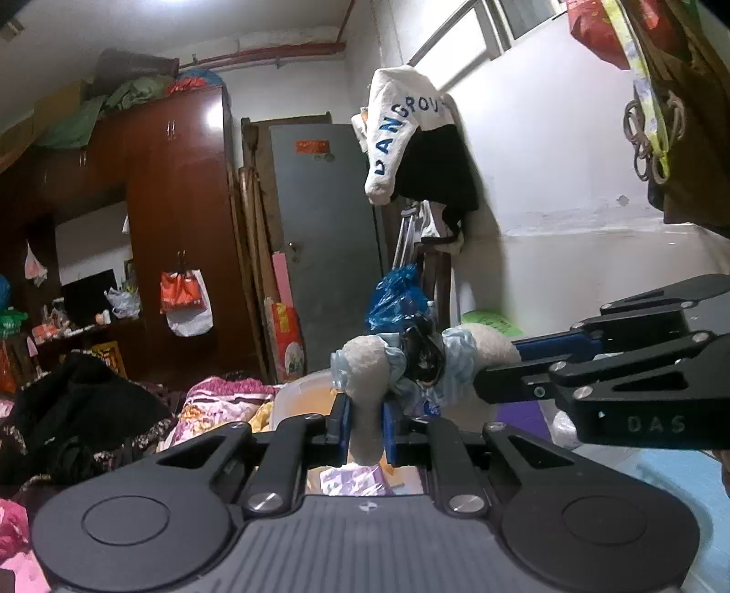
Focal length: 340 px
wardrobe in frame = yes
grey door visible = yes
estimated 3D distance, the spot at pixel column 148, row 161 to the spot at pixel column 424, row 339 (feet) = 8
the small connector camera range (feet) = not in the image
